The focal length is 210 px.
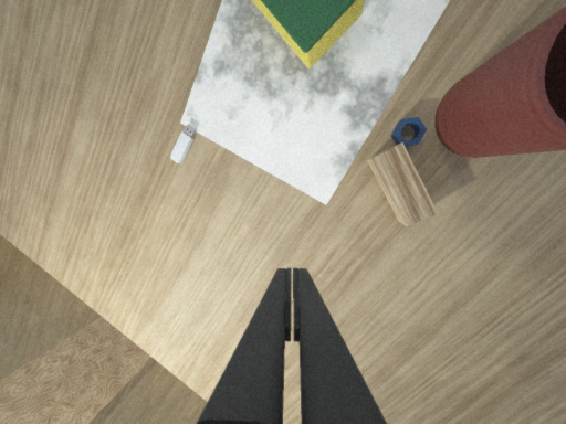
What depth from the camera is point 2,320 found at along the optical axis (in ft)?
5.078

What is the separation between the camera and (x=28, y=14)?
299 millimetres

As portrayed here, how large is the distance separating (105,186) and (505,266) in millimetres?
529

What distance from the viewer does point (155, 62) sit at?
0.889 ft

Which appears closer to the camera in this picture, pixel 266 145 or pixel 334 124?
pixel 334 124

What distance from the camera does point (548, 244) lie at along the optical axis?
0.215 m

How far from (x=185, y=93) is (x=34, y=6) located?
0.259m

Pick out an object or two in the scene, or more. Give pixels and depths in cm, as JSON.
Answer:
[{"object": "mug", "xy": [511, 98], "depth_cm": 12.5}, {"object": "block", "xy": [402, 186], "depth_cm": 21.0}, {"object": "plug", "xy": [182, 144], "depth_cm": 27.5}, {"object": "nut", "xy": [417, 131], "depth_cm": 21.5}]

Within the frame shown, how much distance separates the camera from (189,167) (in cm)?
28.8

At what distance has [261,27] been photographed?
0.235 m

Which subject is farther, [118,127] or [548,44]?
[118,127]

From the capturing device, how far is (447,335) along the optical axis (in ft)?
0.834

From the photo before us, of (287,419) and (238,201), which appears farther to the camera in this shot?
(287,419)

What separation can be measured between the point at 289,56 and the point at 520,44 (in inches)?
7.35

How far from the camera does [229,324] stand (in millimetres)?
324

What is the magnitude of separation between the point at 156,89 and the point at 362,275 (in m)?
0.355

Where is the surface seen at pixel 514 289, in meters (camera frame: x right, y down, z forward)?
(0.250, 0.084, 0.229)

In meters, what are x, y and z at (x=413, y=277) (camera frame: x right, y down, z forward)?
(0.154, 0.077, 0.250)
